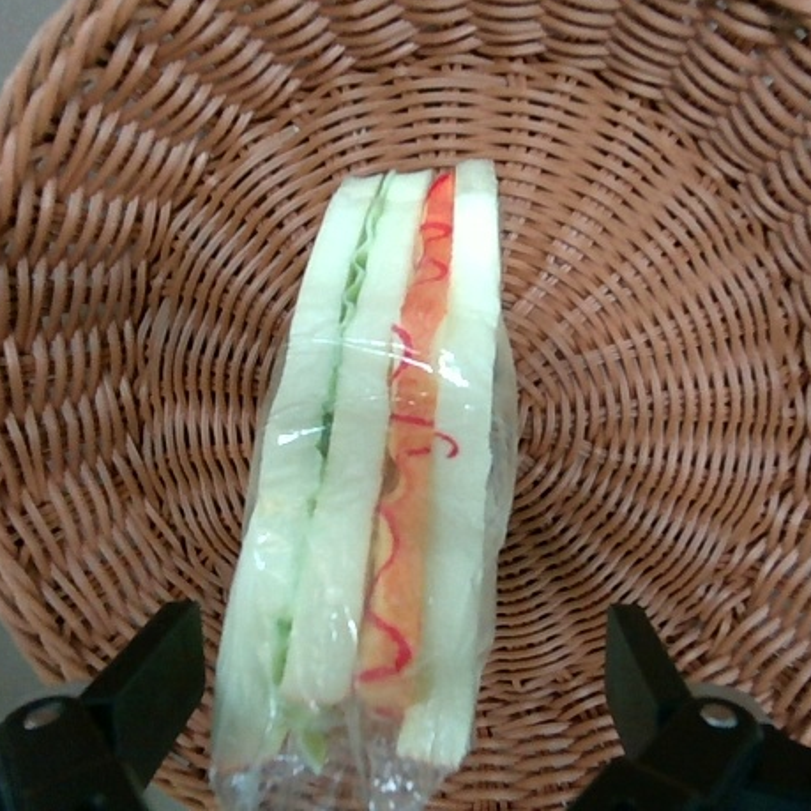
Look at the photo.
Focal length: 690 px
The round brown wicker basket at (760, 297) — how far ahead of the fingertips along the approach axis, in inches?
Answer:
I'd say 2.5 in.
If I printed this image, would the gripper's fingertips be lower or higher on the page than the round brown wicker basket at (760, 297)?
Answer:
The gripper's fingertips are lower in the image.
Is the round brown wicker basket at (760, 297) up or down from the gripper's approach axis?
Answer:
You'd move up.
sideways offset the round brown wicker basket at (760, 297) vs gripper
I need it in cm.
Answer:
Best guess: 10.7 cm right.
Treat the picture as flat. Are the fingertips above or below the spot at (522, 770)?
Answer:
In the picture, the fingertips are above the spot at (522, 770).
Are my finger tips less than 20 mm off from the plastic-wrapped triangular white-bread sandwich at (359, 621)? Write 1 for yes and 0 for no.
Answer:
0
